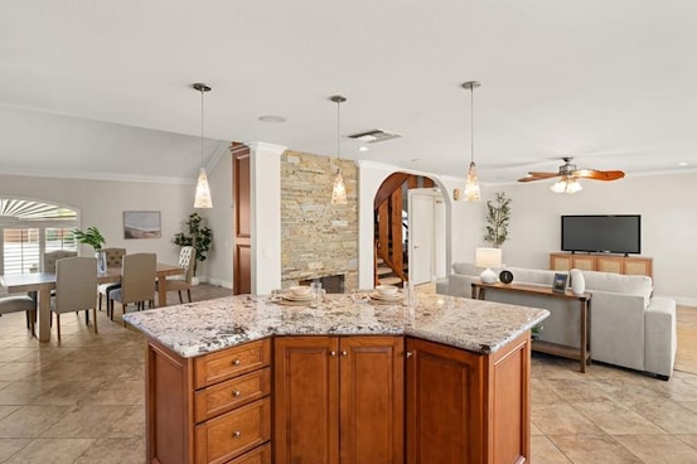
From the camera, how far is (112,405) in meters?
3.13

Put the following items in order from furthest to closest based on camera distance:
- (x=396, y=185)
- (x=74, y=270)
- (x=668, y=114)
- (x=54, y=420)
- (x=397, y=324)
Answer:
(x=396, y=185)
(x=74, y=270)
(x=668, y=114)
(x=54, y=420)
(x=397, y=324)

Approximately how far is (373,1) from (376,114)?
1.81m

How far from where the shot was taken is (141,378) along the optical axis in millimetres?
3627

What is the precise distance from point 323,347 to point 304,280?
138 inches

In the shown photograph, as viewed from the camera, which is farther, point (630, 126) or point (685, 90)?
point (630, 126)

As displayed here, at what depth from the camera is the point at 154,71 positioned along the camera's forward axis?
2.46 meters

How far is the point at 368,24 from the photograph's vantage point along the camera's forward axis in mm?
1925

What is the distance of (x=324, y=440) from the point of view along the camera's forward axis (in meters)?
2.10

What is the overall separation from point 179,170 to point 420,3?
765 cm

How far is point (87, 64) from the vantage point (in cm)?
234

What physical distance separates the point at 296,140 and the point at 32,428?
3552 mm

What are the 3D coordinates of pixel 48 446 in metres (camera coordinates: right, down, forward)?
(-1.99, 1.43, 2.53)

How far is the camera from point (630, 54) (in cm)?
235

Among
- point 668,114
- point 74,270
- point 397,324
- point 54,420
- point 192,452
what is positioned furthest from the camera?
point 74,270

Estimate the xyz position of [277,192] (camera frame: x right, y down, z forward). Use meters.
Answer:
(-0.92, -0.52, 5.03)

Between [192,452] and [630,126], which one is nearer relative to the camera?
[192,452]

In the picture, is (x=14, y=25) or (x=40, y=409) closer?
(x=14, y=25)

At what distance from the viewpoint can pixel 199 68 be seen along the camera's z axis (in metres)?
2.44

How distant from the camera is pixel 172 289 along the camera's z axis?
6.15 m

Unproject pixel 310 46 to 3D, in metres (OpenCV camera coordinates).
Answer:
(-0.21, -1.04, 2.15)

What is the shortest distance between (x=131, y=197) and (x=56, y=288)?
12.0 feet

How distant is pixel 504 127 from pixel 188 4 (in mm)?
3300
